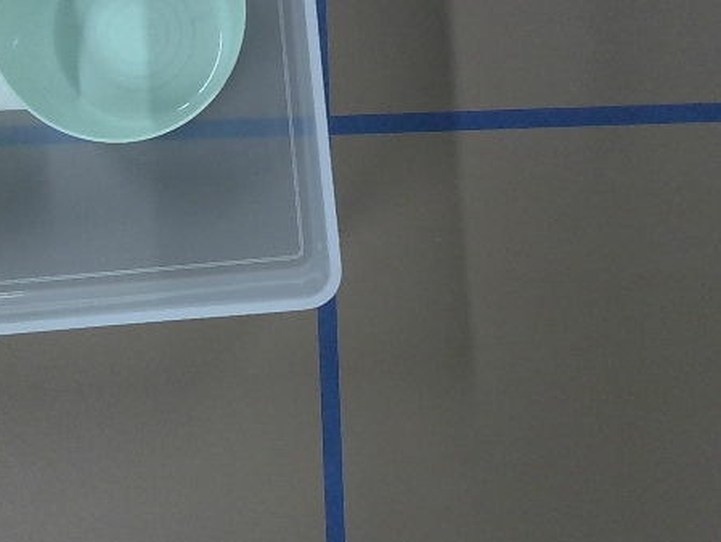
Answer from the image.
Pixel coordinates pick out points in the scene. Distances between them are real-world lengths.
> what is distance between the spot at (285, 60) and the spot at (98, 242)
13.4cm
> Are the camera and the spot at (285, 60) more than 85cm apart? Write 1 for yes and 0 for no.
0
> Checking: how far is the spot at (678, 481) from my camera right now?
40.5cm
